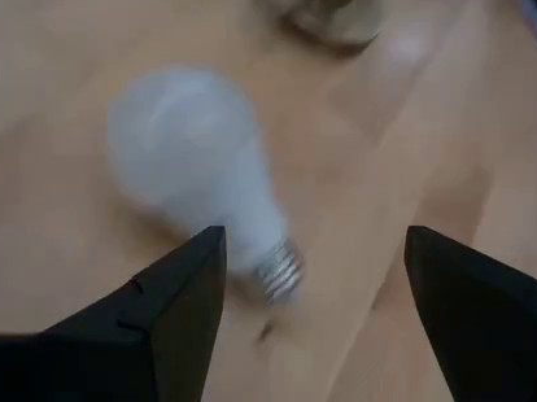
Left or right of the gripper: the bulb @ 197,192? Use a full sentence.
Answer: In the photo, the bulb @ 197,192 is found to the left of the gripper.
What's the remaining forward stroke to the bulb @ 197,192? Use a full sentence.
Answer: The approach depth from the fingertips to the bulb @ 197,192 is about 5.3 cm.
